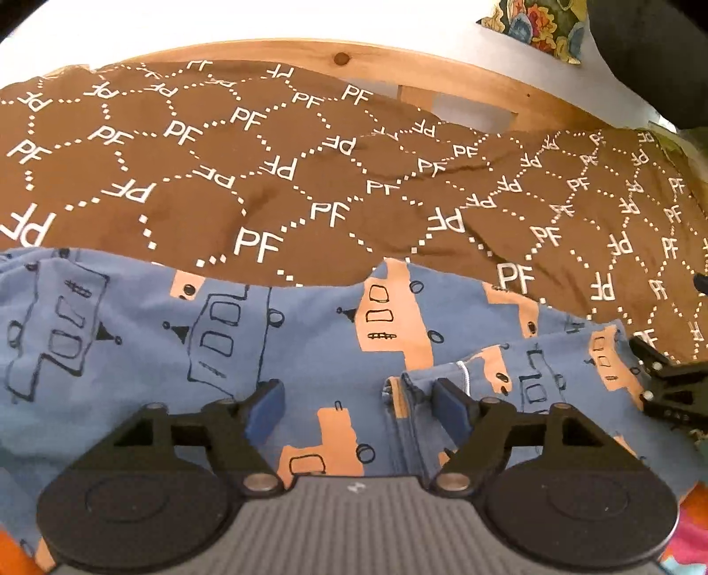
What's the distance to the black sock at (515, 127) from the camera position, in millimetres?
black sock not visible

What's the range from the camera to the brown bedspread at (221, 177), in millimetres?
227

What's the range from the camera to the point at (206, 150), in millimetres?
244

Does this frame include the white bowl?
no

